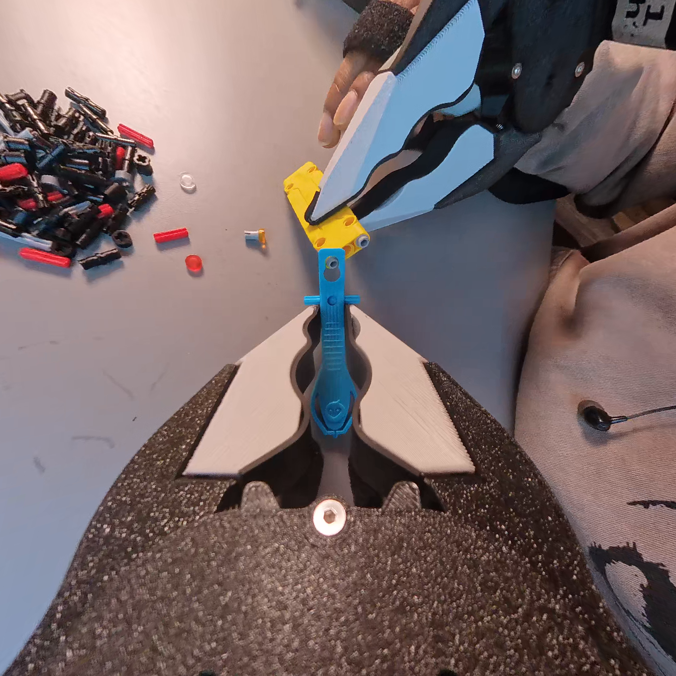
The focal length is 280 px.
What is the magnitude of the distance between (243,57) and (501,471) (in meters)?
0.273

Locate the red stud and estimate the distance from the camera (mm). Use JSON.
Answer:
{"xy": [193, 263], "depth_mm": 150}

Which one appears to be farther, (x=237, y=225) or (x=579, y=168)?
(x=579, y=168)

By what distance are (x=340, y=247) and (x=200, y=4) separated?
20.8cm

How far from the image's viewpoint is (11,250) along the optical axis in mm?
123

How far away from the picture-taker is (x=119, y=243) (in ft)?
0.448

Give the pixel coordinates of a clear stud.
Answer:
(187, 181)

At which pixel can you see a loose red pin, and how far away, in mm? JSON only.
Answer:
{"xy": [170, 235], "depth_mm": 146}

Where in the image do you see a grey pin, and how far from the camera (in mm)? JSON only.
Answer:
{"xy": [332, 262], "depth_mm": 132}

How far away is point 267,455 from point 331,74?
28.0 cm

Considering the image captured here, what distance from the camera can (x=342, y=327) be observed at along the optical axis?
142 mm

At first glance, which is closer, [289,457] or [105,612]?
[105,612]

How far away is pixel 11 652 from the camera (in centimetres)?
10.0

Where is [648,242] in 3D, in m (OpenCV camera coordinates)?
(0.217, -0.067, 0.198)

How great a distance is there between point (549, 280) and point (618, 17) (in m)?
0.197

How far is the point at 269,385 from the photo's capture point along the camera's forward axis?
87 mm

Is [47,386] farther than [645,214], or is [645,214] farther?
[645,214]

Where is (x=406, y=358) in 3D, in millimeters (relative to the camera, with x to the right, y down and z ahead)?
(24, 7, 98)

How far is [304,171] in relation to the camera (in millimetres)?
174

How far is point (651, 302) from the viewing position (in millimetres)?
182

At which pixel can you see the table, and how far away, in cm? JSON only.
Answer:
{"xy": [183, 365], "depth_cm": 14.0}

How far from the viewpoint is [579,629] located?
0.040 meters

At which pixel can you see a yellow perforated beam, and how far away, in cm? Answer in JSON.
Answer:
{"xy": [329, 234], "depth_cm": 13.5}
